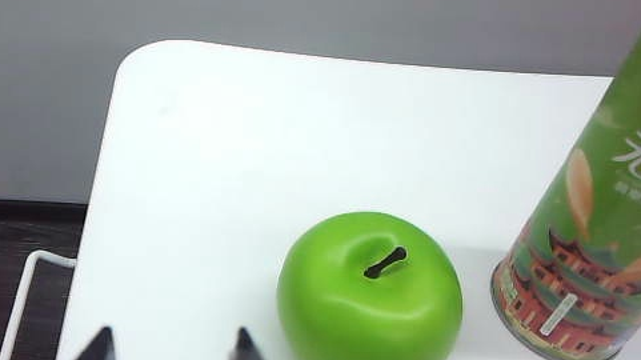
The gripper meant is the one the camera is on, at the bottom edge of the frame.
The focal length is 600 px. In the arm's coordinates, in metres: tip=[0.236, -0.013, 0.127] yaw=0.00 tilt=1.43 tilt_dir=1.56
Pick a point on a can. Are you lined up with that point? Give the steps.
Can: at (569, 287)
Where the gripper would land if it went straight down: below the picture
Offset right in the picture ~ 0.165 m
Offset up in the picture ~ 0.120 m
Picture right, in the arm's axes = (cos(yaw), sin(yaw)) = (cos(0.00), sin(0.00)) = (1.000, 0.000)
Picture up, in the arm's axes = (-sin(yaw), cos(yaw)) = (0.000, 1.000)
Move = offset right * picture right + offset up * picture up = 0.165 * (1.000, 0.000) + 0.120 * (0.000, 1.000) = (0.165, 0.120) m
Goal = tip + move = (0.236, -0.013) + (0.165, 0.120) = (0.401, 0.107) m
Length of the move = sqrt(0.165**2 + 0.120**2) = 0.204 m
Lined up (within 0.02 m)? 0.204 >= 0.02, so no
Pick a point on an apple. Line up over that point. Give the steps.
Apple: at (368, 286)
Where the gripper would land if it went straight down: below the picture
Offset right in the picture ~ 0.069 m
Offset up in the picture ~ 0.106 m
Picture right, in the arm's axes = (cos(yaw), sin(yaw)) = (cos(0.00), sin(0.00)) = (1.000, 0.000)
Picture up, in the arm's axes = (-sin(yaw), cos(yaw)) = (0.000, 1.000)
Move = offset right * picture right + offset up * picture up = 0.069 * (1.000, 0.000) + 0.106 * (0.000, 1.000) = (0.069, 0.106) m
Goal = tip + move = (0.236, -0.013) + (0.069, 0.106) = (0.305, 0.093) m
Length of the move = sqrt(0.069**2 + 0.106**2) = 0.126 m
Lined up already (within 0.02 m)? 0.126 >= 0.02, so no
